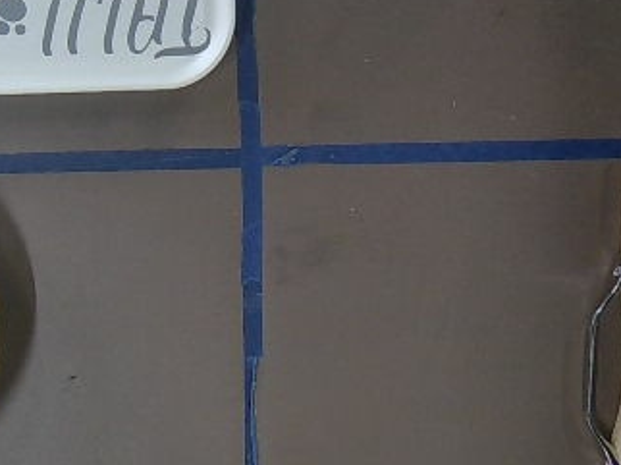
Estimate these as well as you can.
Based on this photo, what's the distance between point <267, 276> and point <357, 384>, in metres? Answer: 0.075 m
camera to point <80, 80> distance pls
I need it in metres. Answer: 0.432 m
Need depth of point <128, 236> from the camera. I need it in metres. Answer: 0.448 m
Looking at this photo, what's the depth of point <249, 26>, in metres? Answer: 0.443 m
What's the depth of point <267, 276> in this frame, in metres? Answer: 0.455 m
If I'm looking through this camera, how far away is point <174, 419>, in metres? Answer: 0.458 m
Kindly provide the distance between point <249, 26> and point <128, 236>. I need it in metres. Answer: 0.120 m
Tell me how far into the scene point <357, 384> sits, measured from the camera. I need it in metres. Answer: 0.464 m
